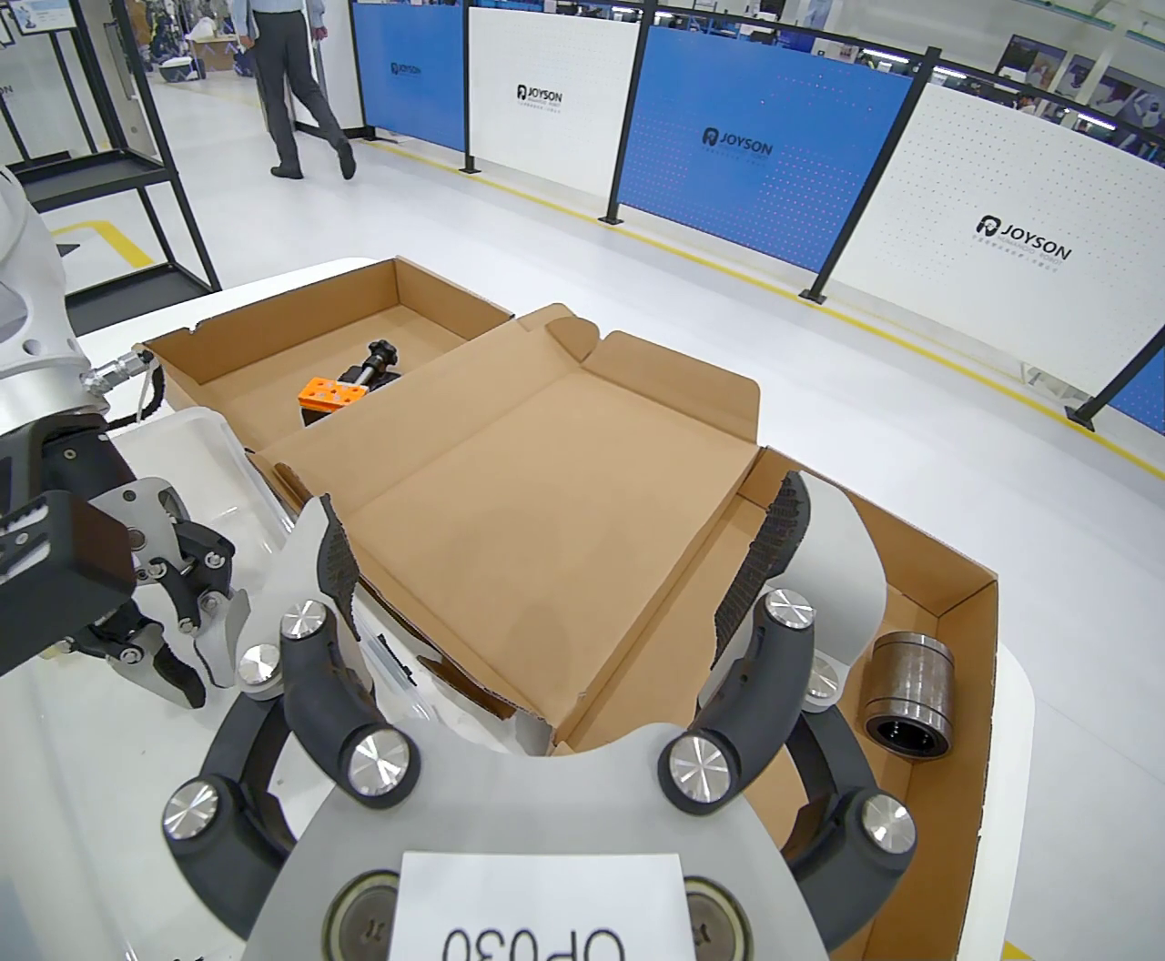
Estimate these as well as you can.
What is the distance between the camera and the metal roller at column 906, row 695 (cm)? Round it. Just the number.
27
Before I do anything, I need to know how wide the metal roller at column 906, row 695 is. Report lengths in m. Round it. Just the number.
0.06
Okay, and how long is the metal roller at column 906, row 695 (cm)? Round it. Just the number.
8
